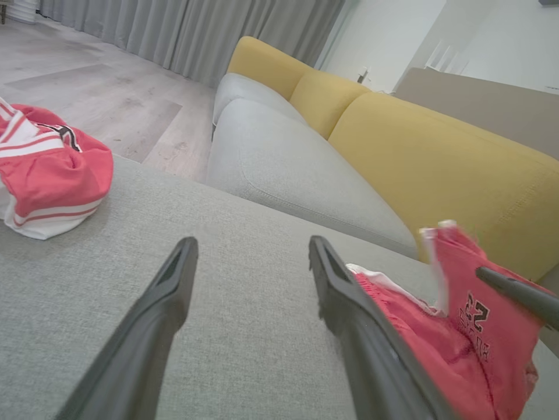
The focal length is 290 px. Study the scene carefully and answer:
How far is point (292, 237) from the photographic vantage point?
1.314 feet

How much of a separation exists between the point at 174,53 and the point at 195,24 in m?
0.39

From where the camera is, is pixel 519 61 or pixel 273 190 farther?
pixel 519 61

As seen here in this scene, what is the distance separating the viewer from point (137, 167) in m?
0.39

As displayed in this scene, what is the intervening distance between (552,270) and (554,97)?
0.59 m

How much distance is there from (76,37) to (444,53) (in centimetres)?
314.2

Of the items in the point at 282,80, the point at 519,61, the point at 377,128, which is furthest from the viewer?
the point at 282,80

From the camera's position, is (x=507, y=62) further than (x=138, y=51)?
No

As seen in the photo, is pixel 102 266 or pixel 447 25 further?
pixel 447 25

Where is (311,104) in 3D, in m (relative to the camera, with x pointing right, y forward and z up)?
(0.226, 2.124, 0.765)

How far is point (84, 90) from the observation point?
1554 mm

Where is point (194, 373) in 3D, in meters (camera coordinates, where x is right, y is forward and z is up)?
(-0.057, 0.181, -0.110)

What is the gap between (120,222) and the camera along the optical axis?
26.3 centimetres

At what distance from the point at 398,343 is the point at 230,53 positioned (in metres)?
3.79

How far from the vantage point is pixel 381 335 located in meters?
0.07

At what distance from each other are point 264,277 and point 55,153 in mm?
218

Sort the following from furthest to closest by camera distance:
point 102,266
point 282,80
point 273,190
point 282,80, point 273,190, point 102,266

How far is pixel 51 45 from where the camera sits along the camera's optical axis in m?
2.01

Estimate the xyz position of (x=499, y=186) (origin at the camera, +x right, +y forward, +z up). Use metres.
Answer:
(0.539, 0.739, 0.056)

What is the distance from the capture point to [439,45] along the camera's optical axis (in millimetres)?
1765

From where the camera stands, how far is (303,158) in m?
0.88

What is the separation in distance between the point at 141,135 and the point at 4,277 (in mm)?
1387

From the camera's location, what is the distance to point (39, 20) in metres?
2.51
